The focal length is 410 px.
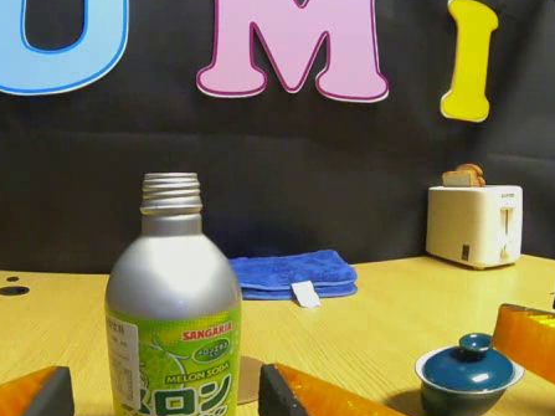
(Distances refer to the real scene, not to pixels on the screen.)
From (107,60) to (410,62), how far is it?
1.834 feet

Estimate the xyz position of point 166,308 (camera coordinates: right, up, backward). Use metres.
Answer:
(-0.042, -0.045, -0.147)

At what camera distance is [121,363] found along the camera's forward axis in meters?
0.156

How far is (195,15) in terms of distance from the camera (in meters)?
0.566

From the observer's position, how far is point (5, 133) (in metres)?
0.521

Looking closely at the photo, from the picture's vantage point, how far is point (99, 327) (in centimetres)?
43.3

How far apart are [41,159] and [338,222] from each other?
556 millimetres

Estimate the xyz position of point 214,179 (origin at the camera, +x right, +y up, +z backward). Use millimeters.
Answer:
(-106, 55, -662)

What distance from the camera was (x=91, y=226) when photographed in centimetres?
62.5

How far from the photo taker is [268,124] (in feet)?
2.161

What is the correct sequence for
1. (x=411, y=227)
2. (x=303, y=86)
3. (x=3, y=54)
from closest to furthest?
1. (x=3, y=54)
2. (x=303, y=86)
3. (x=411, y=227)

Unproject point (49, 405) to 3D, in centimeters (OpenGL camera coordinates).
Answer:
(-6.7, -7.4, -9.6)

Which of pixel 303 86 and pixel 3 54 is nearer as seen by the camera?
pixel 3 54

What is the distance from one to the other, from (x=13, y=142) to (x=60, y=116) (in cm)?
9.7

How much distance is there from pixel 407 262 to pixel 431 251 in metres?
0.074

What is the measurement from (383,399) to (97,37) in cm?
65.1

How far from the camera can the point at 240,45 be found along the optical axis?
1.961ft

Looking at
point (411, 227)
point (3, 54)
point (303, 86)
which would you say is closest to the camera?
point (3, 54)

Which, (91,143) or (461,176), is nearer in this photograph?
(91,143)

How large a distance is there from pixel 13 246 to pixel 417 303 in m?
0.684

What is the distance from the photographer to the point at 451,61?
2.402ft

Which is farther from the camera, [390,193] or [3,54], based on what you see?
[390,193]

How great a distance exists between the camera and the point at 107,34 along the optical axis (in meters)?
0.523
